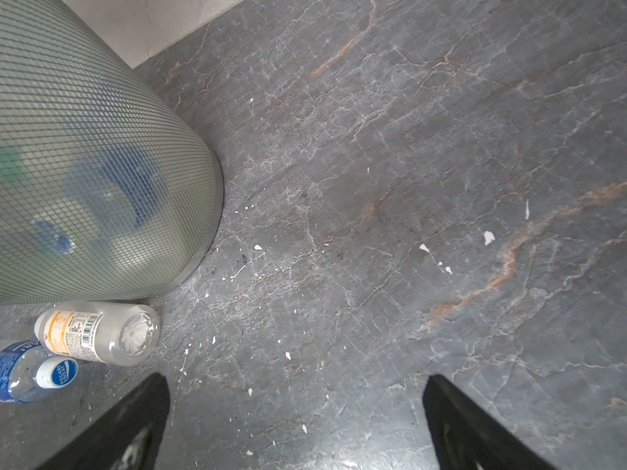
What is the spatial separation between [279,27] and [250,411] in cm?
41.8

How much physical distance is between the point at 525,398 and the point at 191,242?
30.1 centimetres

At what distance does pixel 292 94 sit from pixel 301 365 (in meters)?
0.276

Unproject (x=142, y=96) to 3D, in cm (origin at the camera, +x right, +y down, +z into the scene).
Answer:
(-14.6, -11.1, 21.5)

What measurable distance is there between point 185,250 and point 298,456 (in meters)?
0.206

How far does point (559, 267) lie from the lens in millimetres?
204

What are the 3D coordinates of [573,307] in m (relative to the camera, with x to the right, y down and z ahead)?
(0.180, 0.048, 0.197)

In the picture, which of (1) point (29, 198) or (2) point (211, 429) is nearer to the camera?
(1) point (29, 198)

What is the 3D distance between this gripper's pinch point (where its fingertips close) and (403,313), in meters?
0.156

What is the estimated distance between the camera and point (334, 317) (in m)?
0.242

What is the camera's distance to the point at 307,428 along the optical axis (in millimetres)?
229

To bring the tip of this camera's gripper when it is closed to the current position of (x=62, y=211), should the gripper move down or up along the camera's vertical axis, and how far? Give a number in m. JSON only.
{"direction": "up", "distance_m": 0.065}

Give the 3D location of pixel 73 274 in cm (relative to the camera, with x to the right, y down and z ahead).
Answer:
(-18.3, 2.8, 18.8)

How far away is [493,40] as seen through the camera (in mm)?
253

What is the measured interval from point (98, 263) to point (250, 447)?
20.1cm

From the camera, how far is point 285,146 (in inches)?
11.67

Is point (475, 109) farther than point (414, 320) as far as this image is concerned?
Yes

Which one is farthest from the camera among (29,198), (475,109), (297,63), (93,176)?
(297,63)

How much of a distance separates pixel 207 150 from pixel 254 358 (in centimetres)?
22.4

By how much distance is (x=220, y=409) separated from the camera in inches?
10.01

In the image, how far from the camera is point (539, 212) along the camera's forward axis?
21.5cm

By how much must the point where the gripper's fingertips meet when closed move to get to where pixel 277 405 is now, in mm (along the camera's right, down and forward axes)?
(-26, 95, 146)

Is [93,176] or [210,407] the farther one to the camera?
[210,407]

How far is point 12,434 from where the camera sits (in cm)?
33.1

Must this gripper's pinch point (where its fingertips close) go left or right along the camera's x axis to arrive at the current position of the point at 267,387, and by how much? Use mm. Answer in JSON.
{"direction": "left", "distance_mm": 36}

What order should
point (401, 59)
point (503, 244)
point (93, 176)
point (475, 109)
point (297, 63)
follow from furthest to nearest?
1. point (297, 63)
2. point (401, 59)
3. point (475, 109)
4. point (503, 244)
5. point (93, 176)

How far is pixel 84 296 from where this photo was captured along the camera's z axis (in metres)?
0.224
